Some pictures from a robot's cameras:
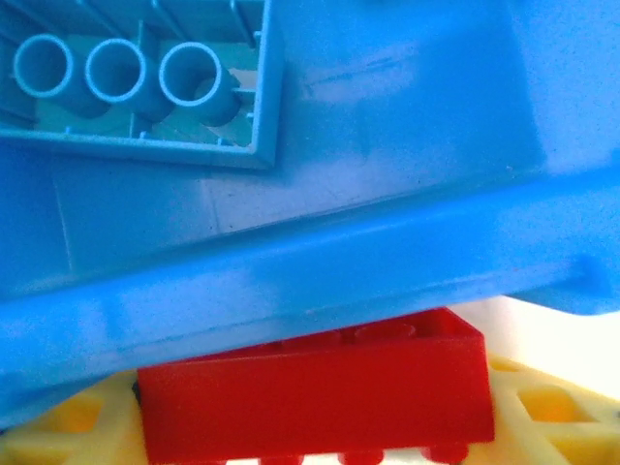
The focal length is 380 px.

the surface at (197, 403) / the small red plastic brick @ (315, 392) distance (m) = 0.021
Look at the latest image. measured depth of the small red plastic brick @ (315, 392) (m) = 0.068
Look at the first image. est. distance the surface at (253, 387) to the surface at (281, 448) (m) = 0.012
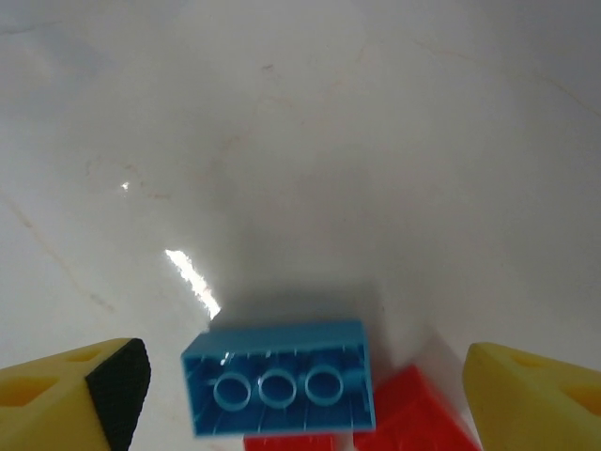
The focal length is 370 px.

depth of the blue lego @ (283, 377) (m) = 0.130
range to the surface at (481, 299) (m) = 0.138
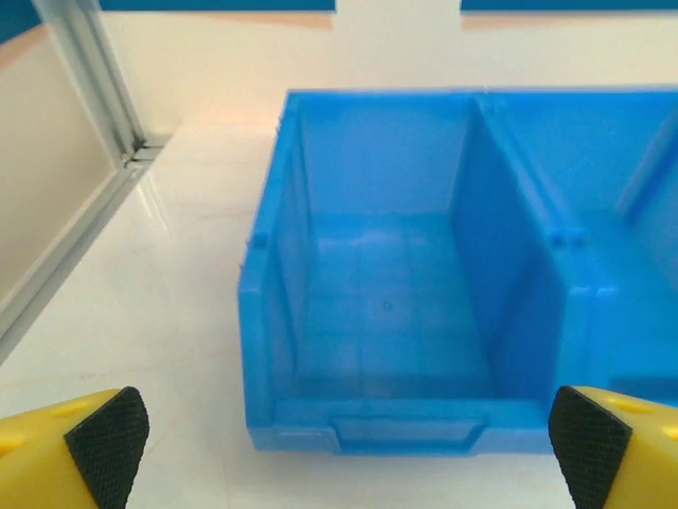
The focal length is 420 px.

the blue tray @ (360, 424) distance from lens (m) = 0.194
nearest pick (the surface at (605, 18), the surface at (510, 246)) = surface at (510, 246)
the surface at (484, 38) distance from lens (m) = 0.429
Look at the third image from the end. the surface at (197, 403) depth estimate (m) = 0.068
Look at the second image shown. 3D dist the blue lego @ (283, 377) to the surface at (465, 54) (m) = 0.131
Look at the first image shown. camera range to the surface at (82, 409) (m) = 0.068
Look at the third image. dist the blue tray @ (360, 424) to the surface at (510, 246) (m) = 0.133
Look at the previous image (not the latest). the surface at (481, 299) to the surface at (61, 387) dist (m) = 0.133
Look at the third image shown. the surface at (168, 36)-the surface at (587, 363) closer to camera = surface at (587, 363)
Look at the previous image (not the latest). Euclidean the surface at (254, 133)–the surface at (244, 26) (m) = 0.039
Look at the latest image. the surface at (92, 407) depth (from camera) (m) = 0.080
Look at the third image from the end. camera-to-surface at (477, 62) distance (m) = 0.096
